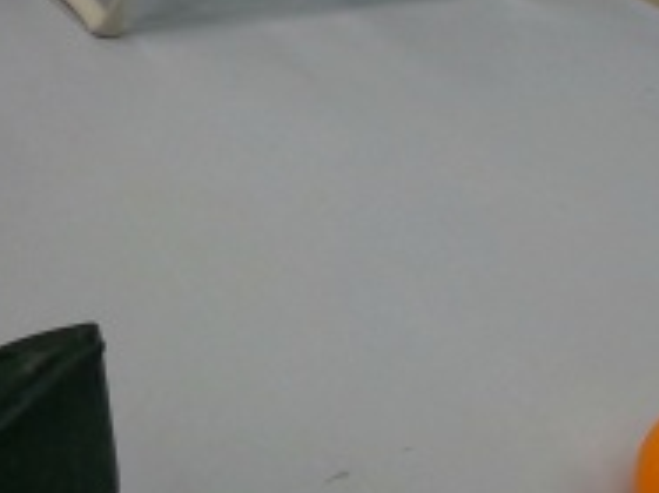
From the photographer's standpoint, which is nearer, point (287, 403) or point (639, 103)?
point (287, 403)

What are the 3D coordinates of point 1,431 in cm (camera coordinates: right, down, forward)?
(-2.8, 1.6, 6.8)

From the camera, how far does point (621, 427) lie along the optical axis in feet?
0.65

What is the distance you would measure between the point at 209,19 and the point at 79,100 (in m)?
0.10

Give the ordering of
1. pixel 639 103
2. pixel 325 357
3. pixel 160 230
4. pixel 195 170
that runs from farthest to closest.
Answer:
pixel 639 103 > pixel 195 170 > pixel 160 230 > pixel 325 357

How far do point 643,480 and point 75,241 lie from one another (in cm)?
17.3

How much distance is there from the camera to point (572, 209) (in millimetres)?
281

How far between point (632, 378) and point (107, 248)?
16.0cm

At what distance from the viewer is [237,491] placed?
175 millimetres

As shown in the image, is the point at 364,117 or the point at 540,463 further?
the point at 364,117

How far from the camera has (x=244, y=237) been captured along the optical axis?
0.815ft

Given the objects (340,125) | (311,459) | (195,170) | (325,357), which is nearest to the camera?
(311,459)

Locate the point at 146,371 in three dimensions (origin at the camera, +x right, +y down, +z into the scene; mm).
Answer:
(-46, 32, 201)

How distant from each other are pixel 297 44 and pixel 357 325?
18.7 centimetres

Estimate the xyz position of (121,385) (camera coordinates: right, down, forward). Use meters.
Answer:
(-0.051, 0.035, 0.196)

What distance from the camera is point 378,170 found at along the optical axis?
28.8cm

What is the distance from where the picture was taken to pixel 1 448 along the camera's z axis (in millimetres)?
68

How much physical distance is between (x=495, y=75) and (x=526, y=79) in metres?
0.02

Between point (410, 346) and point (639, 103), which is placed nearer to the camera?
point (410, 346)

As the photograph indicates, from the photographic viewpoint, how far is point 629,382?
21.3 centimetres

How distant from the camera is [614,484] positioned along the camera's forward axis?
18.4cm

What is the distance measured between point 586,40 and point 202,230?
0.890 feet

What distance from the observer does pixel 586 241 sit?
26.5cm
